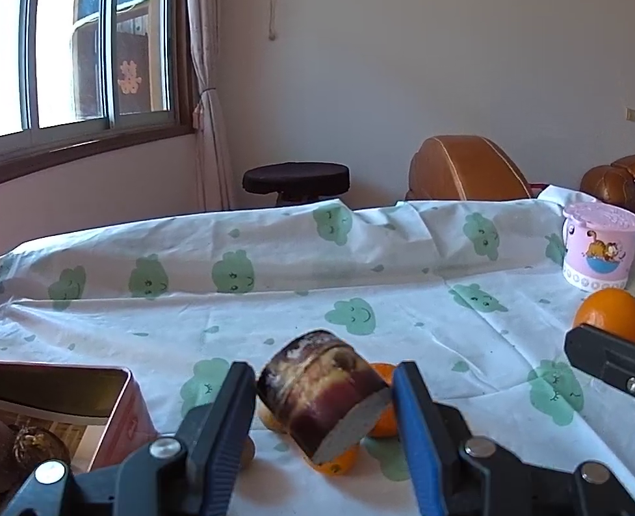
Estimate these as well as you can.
How far off is the surface at (x=396, y=500) from whoever took this picture?
[a] 0.08 m [b] 0.17 m
=> b
What's the camera's distance to the surface at (x=277, y=157)?
[a] 5.38 m [b] 2.50 m
=> b
Depth of the surface at (x=107, y=305) from the viewer?
[a] 0.52 m [b] 0.36 m
=> b
The surface at (x=600, y=433) — depth?
[a] 0.18 m [b] 0.11 m
=> a
Say how far the surface at (x=191, y=202) is from the surface at (x=598, y=88).
[a] 1.58 m [b] 2.74 m [c] 4.76 m
=> b
